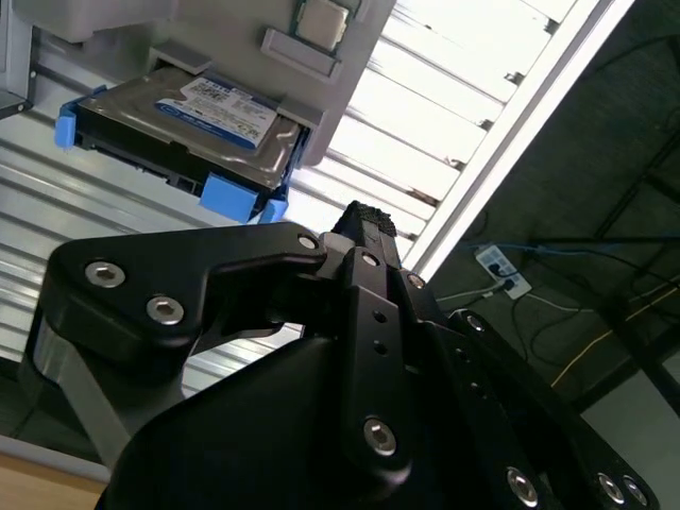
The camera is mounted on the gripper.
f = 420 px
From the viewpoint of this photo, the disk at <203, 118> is 24.2 centimetres away.
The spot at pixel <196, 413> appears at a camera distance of 6.1 centimetres.
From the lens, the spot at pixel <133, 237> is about 8.3 centimetres away.
